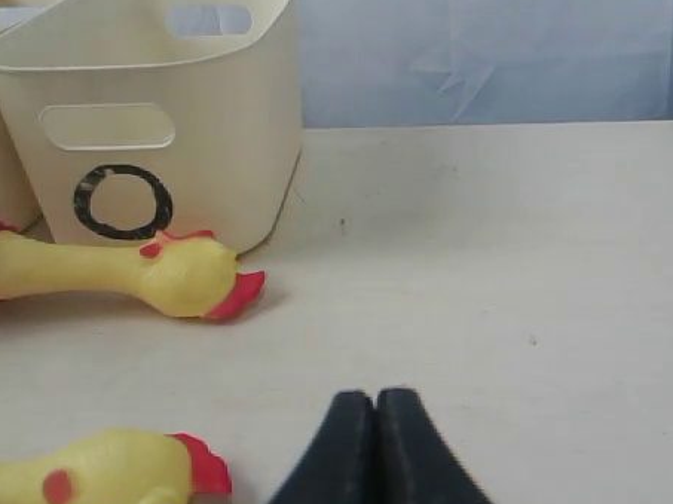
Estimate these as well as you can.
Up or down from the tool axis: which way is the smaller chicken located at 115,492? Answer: down
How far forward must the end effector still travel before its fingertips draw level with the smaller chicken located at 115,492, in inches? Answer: 5.9
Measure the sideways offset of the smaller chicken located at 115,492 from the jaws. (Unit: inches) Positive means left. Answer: +4.1
